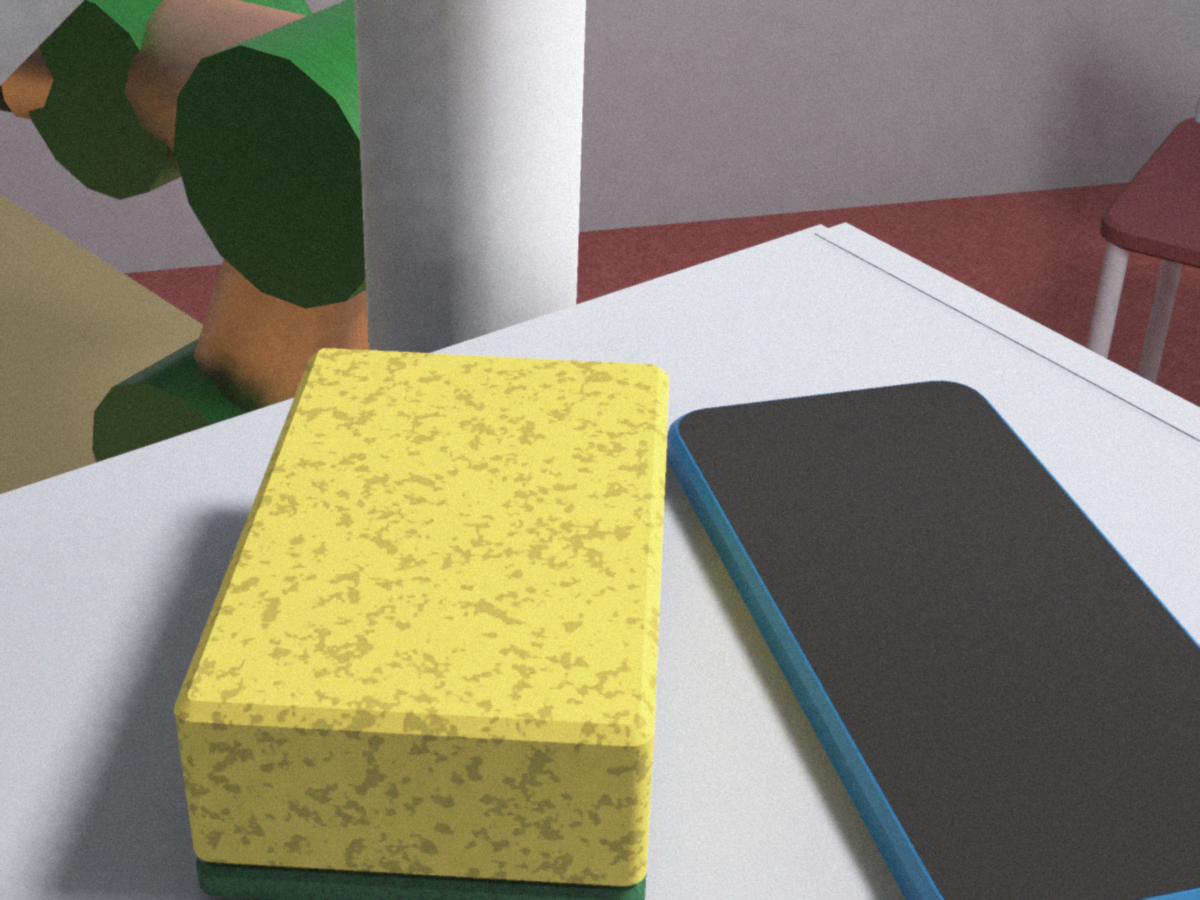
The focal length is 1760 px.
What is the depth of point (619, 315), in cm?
40.5
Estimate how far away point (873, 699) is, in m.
0.282
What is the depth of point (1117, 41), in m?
3.168
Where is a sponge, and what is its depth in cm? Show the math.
Pixel: (437, 638)
Edges: (208, 620), (657, 639)
Span in the image = √((657 - 208)² + (639 - 620)²) = 449 px
True span ≈ 6.4 cm
Depth = focal length · true span / span in the image = 1760 · 6.4 / 449 = 25.1 cm
